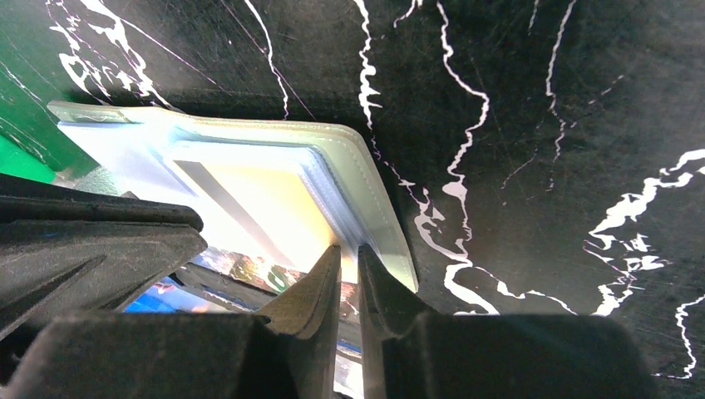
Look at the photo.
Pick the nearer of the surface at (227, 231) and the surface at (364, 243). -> surface at (364, 243)
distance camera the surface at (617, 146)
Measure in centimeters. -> 7.3
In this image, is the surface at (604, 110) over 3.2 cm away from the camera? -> yes
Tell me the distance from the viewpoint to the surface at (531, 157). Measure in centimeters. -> 8.4
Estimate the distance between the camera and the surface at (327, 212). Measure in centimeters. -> 12.3
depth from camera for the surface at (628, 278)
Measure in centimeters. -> 10.3
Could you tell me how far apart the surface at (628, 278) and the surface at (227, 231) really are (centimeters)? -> 16.4
